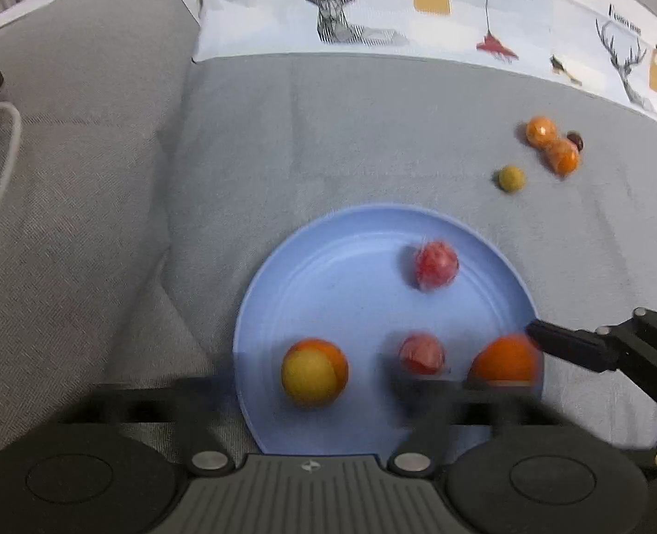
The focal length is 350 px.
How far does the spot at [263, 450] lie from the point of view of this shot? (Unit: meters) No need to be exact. 0.15 m
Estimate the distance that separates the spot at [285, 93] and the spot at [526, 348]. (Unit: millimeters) 314 mm
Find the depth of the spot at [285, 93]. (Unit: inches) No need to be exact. 13 in
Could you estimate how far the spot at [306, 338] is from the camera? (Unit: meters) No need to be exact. 0.20 m
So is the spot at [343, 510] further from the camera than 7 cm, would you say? No
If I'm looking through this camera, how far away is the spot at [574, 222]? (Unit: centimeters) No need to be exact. 27 cm
